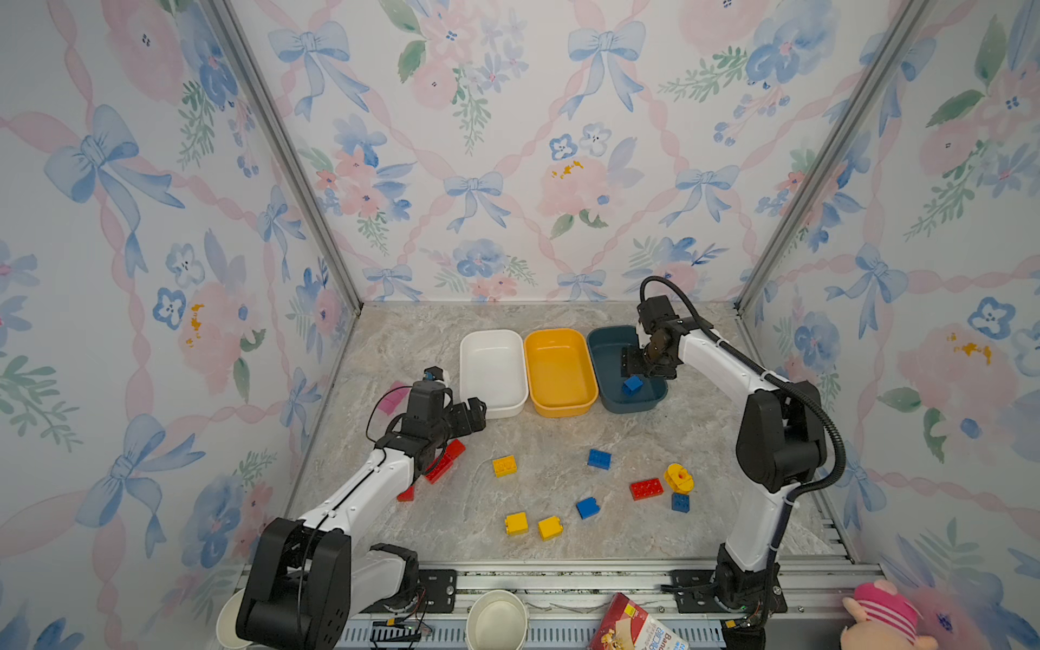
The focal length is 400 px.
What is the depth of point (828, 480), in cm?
48.9
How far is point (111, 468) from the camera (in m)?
0.519
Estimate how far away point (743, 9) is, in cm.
72.6
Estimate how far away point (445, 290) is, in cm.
122.7
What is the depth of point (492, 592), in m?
0.660
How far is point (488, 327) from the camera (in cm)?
117.9
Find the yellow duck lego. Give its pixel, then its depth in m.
(676, 476), 0.872 m
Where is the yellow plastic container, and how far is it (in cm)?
(560, 368), 107.0 cm
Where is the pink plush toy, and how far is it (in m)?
(879, 616), 0.679 m
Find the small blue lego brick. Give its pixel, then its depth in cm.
(681, 502), 84.6 cm
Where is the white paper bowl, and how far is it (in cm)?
(497, 619), 72.7 cm
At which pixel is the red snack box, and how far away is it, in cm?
(625, 624), 69.1 cm
